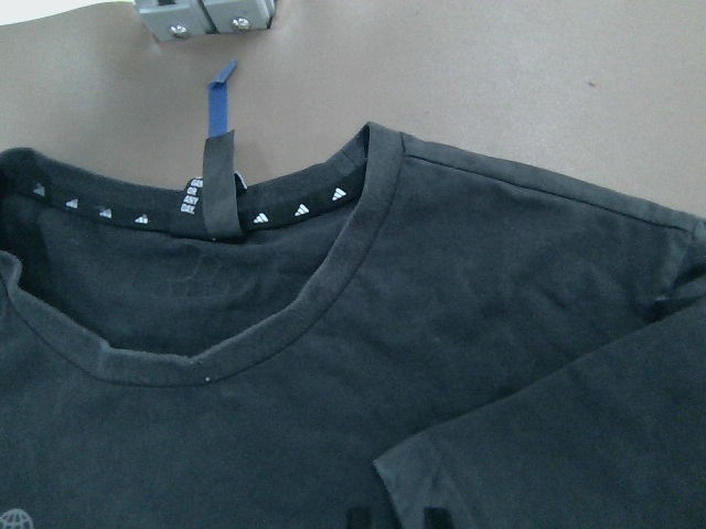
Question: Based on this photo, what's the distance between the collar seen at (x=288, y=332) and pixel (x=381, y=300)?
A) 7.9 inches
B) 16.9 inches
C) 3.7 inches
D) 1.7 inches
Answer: D) 1.7 inches

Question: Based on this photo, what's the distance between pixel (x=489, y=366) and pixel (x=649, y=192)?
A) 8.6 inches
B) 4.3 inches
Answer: B) 4.3 inches

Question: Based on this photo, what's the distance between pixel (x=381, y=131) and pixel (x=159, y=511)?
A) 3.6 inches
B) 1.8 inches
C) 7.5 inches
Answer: C) 7.5 inches

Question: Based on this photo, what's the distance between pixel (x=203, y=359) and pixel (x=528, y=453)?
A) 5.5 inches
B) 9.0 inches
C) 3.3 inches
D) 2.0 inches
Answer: A) 5.5 inches

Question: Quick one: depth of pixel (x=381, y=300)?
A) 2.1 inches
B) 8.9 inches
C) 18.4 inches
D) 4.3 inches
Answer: B) 8.9 inches

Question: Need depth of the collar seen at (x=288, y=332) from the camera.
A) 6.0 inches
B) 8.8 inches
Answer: B) 8.8 inches

